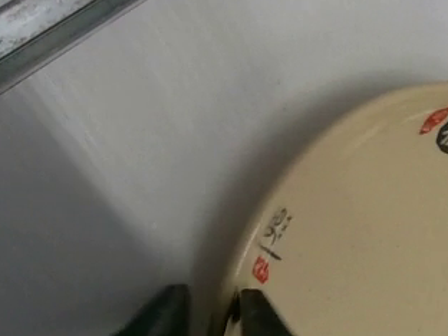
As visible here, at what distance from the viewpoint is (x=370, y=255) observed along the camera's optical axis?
0.530ft

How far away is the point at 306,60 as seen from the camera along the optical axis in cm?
16.3

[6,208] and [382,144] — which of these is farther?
[382,144]

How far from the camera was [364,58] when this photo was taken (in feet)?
0.568

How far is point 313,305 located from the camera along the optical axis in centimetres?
15.5

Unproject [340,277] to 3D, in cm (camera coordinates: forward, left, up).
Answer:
(15.8, -3.3, -3.1)

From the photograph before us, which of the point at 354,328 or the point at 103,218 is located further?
the point at 354,328

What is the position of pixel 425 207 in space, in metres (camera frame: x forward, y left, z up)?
(0.168, -0.061, -0.012)

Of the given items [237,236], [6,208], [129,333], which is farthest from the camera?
[237,236]

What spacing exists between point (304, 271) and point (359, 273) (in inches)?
0.78

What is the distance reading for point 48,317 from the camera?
13.3cm

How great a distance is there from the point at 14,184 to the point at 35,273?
22mm

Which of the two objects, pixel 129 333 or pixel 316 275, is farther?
pixel 316 275

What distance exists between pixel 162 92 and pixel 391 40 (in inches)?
3.07

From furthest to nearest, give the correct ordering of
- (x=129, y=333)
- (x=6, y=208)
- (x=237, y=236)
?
(x=237, y=236) > (x=6, y=208) > (x=129, y=333)

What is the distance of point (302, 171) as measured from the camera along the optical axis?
0.146m

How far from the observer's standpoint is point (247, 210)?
0.154m

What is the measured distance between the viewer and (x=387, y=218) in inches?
6.37

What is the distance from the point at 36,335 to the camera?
133 millimetres

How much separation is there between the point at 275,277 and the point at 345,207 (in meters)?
0.028

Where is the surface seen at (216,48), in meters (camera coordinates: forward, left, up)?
(0.149, 0.002, 0.031)

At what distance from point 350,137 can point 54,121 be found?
2.97 inches

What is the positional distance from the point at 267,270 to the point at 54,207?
0.056 meters
